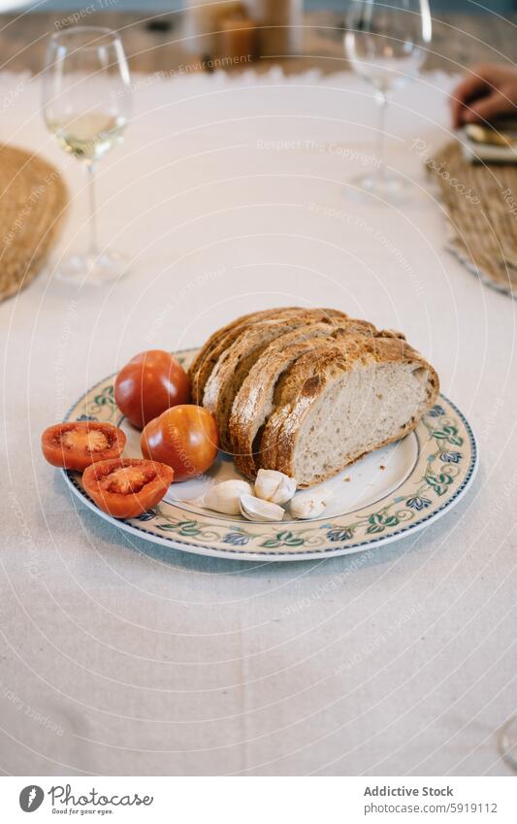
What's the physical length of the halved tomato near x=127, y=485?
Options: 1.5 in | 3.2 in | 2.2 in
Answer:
2.2 in
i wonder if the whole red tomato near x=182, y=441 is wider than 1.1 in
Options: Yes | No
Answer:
Yes
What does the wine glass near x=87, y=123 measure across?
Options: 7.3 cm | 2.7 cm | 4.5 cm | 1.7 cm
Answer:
7.3 cm
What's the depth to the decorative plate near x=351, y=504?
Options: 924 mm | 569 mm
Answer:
924 mm
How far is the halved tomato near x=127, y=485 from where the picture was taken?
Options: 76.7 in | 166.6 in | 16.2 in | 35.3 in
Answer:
35.3 in
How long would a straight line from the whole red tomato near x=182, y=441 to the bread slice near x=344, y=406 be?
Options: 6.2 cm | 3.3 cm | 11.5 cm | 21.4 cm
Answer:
11.5 cm
